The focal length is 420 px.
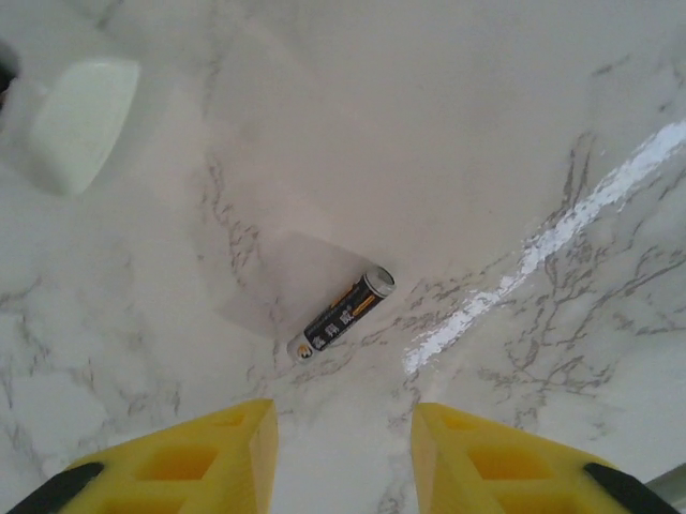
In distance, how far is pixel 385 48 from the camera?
0.11m

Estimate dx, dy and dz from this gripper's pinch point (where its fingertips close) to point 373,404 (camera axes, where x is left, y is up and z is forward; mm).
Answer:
(-10, -15, 55)

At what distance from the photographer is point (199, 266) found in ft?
0.47

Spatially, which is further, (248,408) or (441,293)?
(441,293)

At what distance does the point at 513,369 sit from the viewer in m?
0.13

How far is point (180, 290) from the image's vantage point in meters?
0.15

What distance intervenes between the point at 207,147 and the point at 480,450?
0.355ft

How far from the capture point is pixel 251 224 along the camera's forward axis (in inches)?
5.25

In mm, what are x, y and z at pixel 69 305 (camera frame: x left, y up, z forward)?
(107, -18, 163)

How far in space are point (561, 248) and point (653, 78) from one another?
0.147ft

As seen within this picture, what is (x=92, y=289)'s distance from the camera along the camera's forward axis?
158mm

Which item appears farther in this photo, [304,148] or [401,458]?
[401,458]

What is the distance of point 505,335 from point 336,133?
78 millimetres

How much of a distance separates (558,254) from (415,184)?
0.144 feet

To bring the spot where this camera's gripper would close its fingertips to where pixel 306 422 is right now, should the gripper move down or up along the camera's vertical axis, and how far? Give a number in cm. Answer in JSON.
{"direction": "down", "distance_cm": 2.5}

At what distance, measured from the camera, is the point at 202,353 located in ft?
0.52

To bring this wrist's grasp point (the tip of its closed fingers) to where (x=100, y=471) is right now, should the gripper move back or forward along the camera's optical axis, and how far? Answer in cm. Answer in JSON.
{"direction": "back", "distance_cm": 3.2}

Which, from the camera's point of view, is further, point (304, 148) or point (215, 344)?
point (215, 344)

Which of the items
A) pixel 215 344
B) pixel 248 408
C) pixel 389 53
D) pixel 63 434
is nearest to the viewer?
pixel 248 408

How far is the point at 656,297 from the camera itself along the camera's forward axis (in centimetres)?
11.4

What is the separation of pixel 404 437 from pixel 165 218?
0.11m

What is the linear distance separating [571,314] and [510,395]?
0.110 feet

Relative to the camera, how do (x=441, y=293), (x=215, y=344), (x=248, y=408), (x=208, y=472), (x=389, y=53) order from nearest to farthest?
1. (x=208, y=472)
2. (x=248, y=408)
3. (x=389, y=53)
4. (x=441, y=293)
5. (x=215, y=344)

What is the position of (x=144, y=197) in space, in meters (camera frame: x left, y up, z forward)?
(0.065, 0.021, 0.138)

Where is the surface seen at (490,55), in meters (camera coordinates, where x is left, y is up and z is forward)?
(-0.036, 0.050, 0.102)

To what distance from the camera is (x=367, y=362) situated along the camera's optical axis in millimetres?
142

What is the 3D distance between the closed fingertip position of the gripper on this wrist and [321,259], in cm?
5.4
